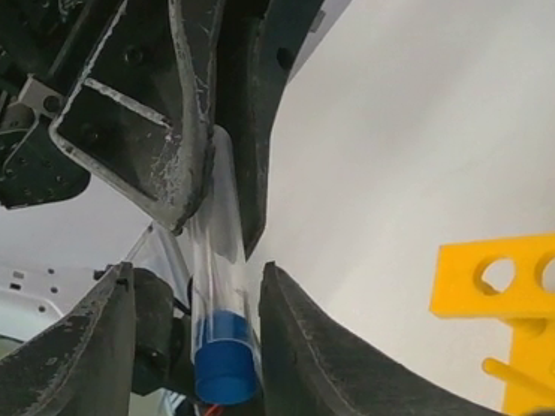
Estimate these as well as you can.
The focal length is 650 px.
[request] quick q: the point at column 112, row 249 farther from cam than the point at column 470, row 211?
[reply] yep
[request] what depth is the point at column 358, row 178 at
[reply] 582 mm
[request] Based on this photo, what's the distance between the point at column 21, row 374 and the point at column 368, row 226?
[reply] 475 mm
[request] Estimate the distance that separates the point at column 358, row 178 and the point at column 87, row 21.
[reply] 393 mm
